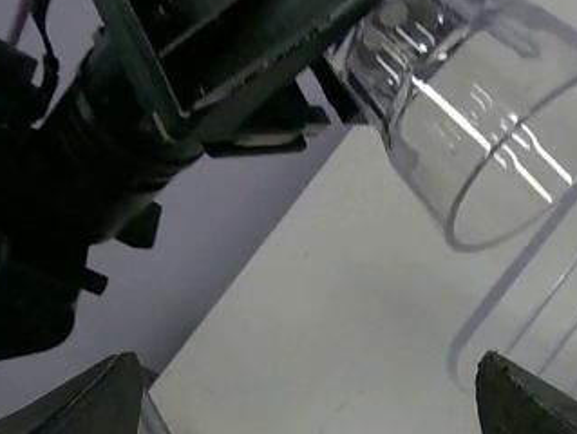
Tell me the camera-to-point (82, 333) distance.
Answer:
0.788 m.
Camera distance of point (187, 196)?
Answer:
0.796 m.
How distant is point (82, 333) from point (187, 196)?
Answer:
0.192 m.
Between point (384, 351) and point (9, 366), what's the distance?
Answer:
0.423 m.
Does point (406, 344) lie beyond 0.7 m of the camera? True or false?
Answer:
False.
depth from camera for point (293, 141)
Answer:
0.258 m.
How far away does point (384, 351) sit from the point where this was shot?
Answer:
0.577 m.
